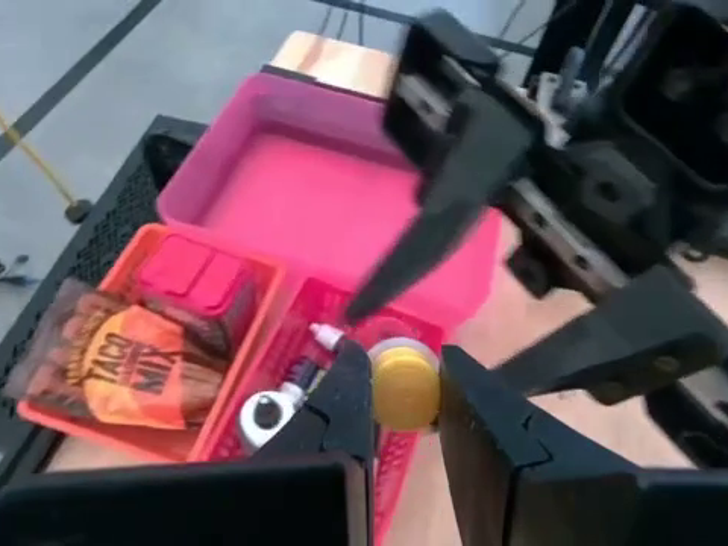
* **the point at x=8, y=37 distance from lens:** 184.4 cm
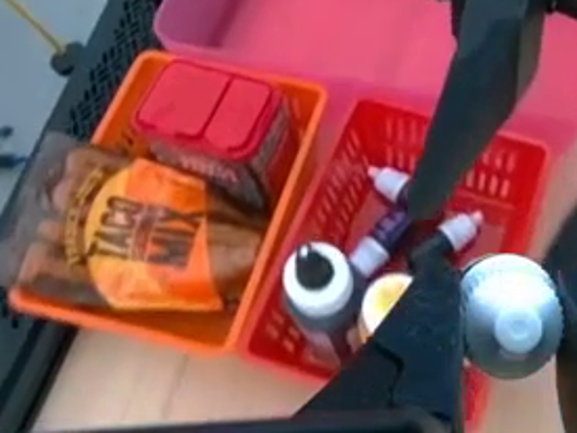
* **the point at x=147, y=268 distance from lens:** 36.2 cm
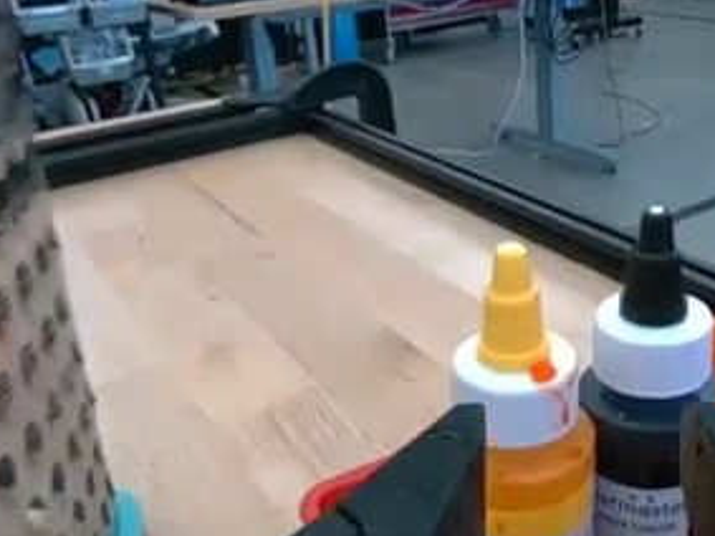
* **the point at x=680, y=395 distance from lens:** 17.0 cm
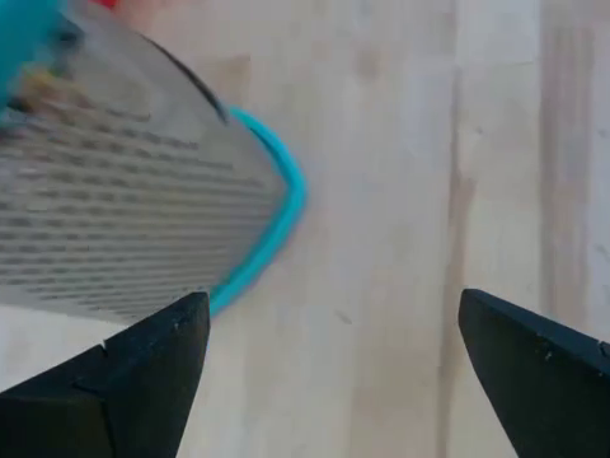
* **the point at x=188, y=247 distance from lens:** 20.4 cm
